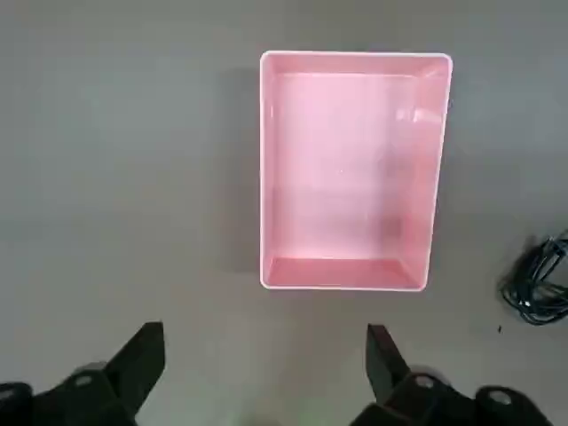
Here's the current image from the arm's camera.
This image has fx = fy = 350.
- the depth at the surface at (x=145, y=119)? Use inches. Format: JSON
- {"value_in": 21.5}
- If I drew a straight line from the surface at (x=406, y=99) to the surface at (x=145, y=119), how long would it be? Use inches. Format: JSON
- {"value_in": 16.2}
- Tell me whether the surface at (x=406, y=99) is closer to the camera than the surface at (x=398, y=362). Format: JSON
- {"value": false}
